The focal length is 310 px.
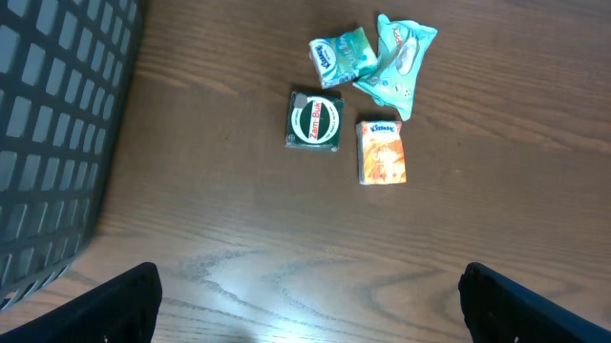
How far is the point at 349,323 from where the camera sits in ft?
1.224

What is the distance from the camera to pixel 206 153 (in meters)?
0.371

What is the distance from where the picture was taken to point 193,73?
0.375 metres

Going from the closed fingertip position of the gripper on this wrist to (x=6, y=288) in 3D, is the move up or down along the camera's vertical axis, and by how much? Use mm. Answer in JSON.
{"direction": "down", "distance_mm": 49}

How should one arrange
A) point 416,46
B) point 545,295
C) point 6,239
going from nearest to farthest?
point 6,239 → point 416,46 → point 545,295

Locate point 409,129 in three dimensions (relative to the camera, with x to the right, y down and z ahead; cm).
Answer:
(12.9, -5.5, 39.6)

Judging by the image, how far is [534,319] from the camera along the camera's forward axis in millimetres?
65

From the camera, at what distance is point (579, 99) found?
1.383 ft

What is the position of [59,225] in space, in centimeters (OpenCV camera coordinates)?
(-21.8, 4.7, 26.8)

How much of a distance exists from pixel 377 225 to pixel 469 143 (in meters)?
0.163

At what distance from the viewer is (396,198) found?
1.274 feet

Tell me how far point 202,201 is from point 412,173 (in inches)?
10.26

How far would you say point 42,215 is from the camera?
242 millimetres

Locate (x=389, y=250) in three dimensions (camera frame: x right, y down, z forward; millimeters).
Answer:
(100, 97, 383)

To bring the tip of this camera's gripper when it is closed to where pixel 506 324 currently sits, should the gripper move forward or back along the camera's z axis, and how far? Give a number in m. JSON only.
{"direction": "back", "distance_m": 0.021}

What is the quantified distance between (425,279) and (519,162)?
20.0 centimetres

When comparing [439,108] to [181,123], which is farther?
[439,108]

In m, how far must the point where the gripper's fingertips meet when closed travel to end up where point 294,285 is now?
0.294

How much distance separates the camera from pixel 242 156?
1.229 ft

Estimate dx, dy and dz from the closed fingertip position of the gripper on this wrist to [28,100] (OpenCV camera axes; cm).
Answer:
(-18.5, -8.1, 10.9)

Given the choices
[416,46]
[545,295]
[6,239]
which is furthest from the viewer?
[545,295]

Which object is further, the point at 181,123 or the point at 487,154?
the point at 487,154

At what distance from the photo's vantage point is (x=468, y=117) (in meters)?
0.405

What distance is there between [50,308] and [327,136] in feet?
1.210

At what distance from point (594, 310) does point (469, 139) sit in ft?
0.908

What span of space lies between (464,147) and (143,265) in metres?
0.404

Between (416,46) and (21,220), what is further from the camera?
(416,46)
